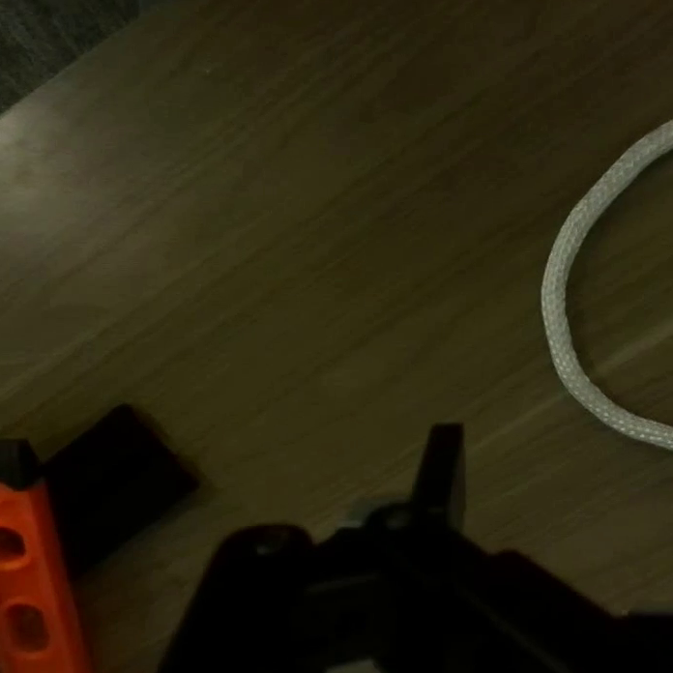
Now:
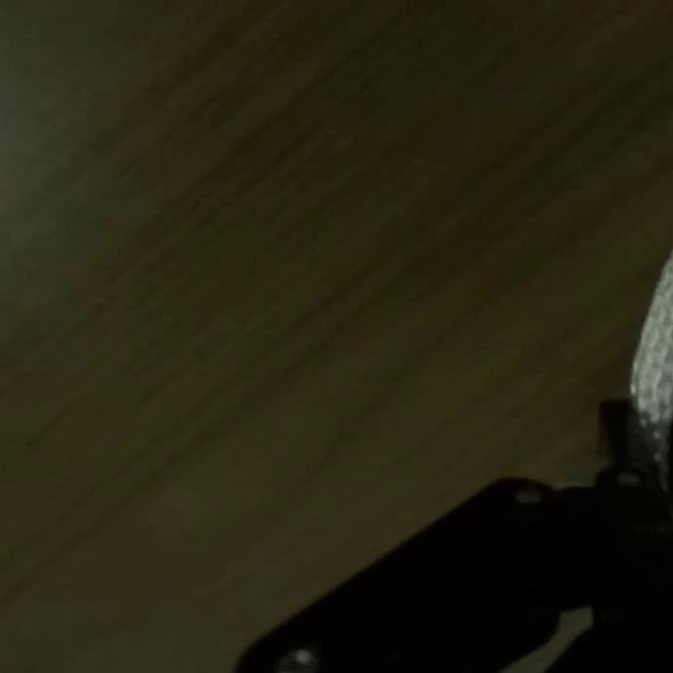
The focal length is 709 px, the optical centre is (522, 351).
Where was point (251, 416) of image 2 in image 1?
[382, 334]
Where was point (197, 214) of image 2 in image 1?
[371, 235]
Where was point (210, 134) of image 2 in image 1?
[382, 200]
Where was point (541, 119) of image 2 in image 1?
[532, 204]
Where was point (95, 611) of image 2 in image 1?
[293, 427]
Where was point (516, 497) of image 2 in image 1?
on the gripper
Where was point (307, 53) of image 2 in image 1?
[429, 168]
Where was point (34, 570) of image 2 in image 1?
[268, 402]
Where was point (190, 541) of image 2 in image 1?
[345, 395]
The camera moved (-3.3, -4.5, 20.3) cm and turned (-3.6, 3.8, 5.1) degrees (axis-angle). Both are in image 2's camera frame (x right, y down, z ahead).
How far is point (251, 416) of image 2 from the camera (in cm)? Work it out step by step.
Same point in image 1: (382, 334)
Lens distortion: small
Without the rotation = (382, 334) rotated by (3.6, -3.8, -5.1) degrees = (329, 304)
Parallax in y = 304 − 416 = -112 px
Pixels from centre = 304 − 351 = -47 px
Depth = (focal length × move down − pixels from centre × move ahead) ÷ parallax = (709 × (-4.5) − (-47) × 20.3) ÷ (-112) = (-3190.5 − (-954.1)) ÷ (-112) = -2236.4 ÷ (-112) = 20.0 cm
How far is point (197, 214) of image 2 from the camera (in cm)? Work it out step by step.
Same point in image 1: (371, 235)
Lens distortion: small
Without the rotation = (371, 235) rotated by (3.6, -3.8, -5.1) degrees = (307, 203)
Parallax in x = 307 − 197 = 110 px
Pixels from centre = 307 − 522 = -215 px
Depth = (focal length × move right − pixels from centre × move ahead) ÷ parallax = (709 × (-3.3) − (-215) × 20.3) ÷ 110 = (-2339.7 − (-4364.5)) ÷ 110 = 2024.8 ÷ 110 = 18.4 cm
